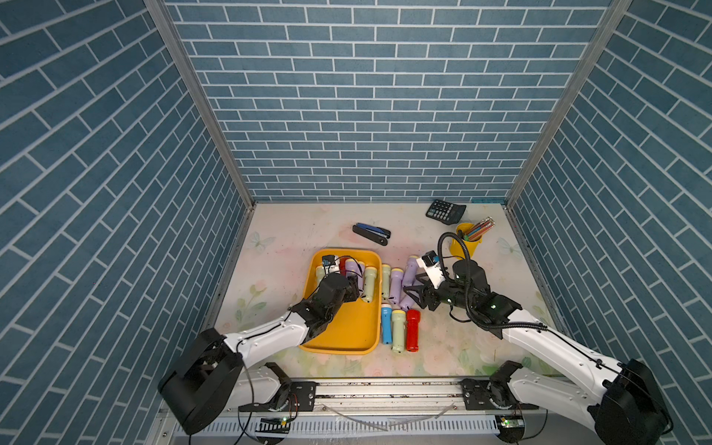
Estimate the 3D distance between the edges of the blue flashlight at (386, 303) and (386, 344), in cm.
12.5
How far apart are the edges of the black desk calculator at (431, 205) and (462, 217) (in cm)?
14.2
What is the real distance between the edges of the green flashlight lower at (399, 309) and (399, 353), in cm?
12.8
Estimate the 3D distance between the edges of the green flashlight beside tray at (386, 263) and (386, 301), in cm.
13.5
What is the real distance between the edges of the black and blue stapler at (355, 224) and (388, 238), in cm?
14.9
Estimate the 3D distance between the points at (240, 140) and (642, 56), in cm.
122.6
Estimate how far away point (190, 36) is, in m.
0.782
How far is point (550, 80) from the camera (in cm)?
88.1
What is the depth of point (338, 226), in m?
1.151
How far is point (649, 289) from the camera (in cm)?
65.0
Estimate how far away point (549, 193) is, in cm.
101.6
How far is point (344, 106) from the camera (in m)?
0.942
